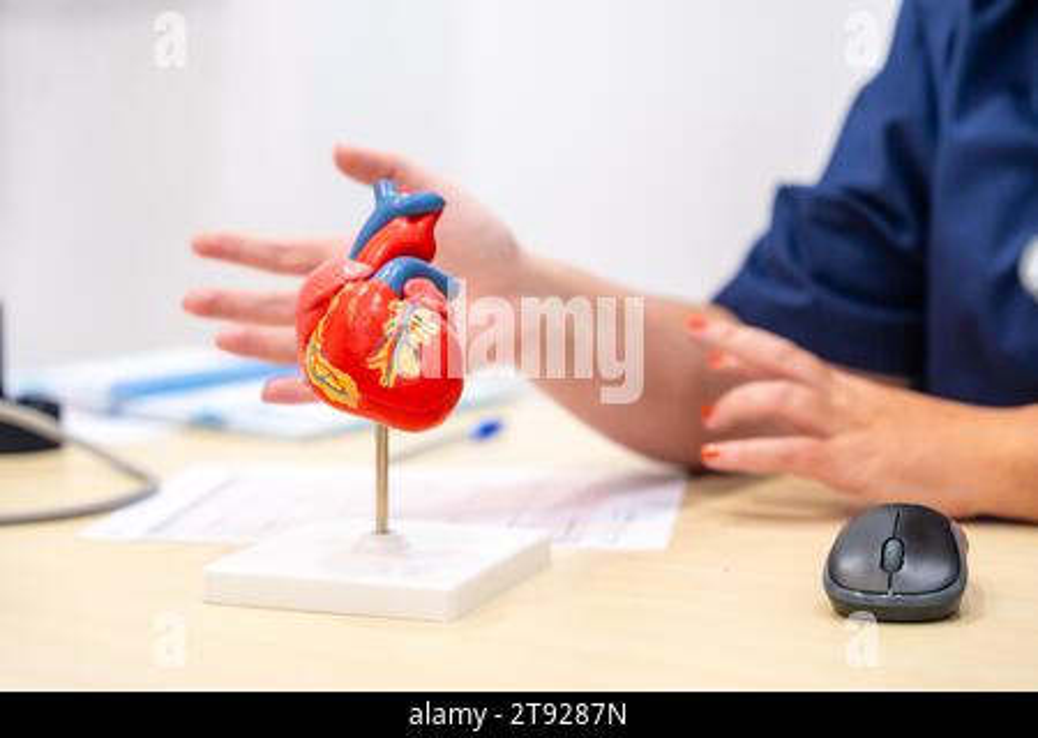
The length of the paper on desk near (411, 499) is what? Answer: 31.2 centimetres
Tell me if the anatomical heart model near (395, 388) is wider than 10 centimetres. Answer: yes
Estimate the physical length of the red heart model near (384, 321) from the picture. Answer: 10.1 centimetres
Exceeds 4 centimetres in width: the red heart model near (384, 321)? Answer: yes
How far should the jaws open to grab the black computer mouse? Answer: 5.8 centimetres
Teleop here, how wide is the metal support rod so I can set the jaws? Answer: 0.5 centimetres
